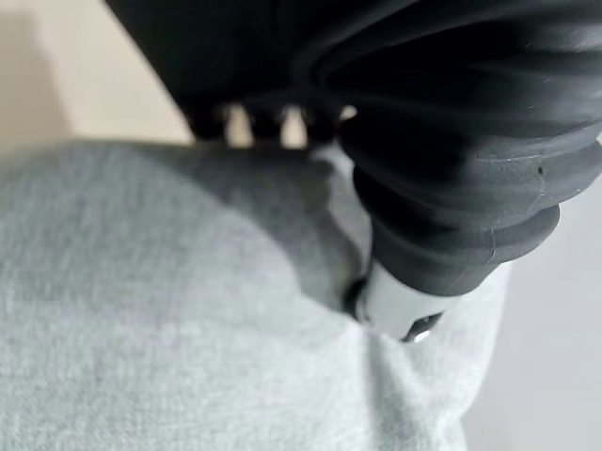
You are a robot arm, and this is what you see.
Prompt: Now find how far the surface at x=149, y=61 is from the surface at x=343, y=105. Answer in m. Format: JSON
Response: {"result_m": 0.063}

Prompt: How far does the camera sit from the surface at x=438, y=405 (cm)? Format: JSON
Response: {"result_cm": 11.4}

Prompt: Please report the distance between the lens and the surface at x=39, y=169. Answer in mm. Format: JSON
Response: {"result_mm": 87}

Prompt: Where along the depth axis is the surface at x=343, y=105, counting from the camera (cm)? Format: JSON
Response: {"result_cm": 7.4}

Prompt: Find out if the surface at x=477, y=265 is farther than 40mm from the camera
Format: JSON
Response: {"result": true}

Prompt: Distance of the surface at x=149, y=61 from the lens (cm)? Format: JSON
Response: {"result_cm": 9.0}

